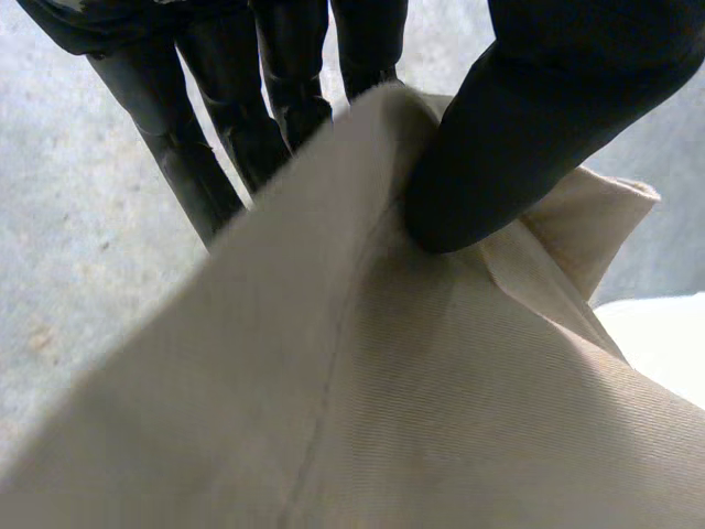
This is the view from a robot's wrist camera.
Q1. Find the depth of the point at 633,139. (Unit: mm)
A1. 1014 millimetres

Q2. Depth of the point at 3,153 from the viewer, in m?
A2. 0.553 metres

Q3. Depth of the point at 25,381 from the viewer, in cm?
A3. 53.2 centimetres

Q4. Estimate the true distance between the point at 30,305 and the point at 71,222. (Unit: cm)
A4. 11.8 centimetres

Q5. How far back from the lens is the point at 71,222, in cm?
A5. 57.2 centimetres

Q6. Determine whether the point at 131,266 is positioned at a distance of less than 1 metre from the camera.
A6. yes

